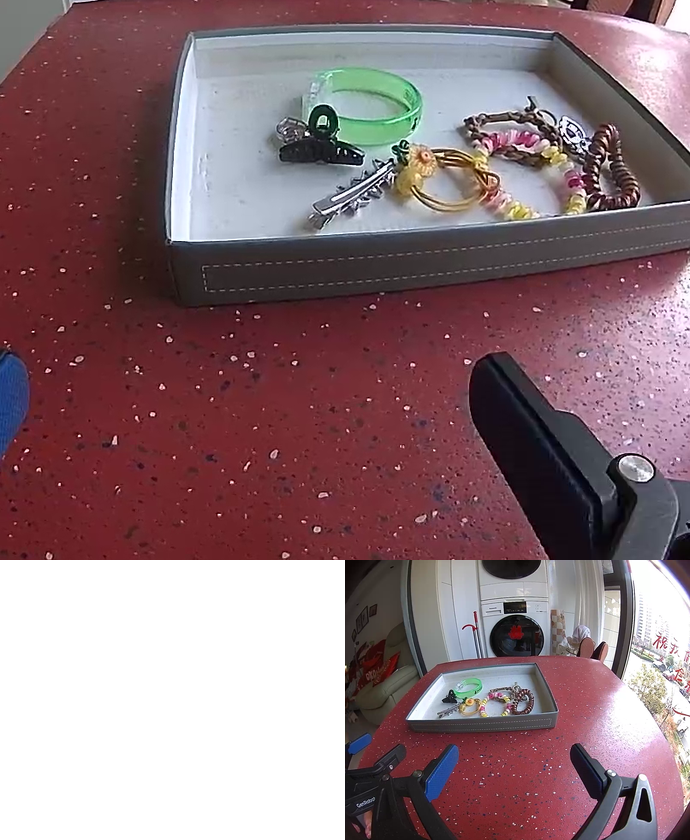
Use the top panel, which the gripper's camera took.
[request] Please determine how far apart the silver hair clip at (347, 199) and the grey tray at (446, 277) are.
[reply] 0.061 meters
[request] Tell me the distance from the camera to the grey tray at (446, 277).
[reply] 0.224 meters
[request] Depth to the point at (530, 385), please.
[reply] 0.100 meters
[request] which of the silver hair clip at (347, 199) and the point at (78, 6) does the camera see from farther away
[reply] the point at (78, 6)
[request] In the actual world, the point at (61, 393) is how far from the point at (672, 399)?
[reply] 0.249 meters
